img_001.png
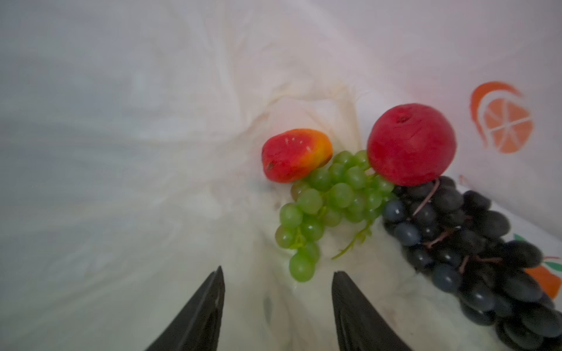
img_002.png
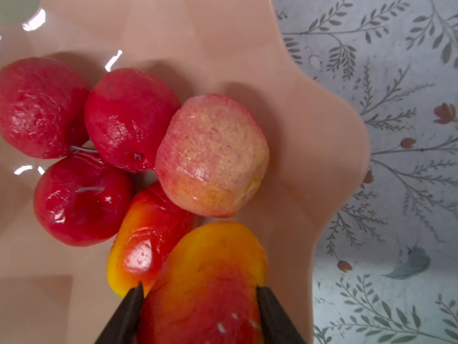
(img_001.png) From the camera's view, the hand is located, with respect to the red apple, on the left.
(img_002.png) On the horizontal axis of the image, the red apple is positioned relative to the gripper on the left.
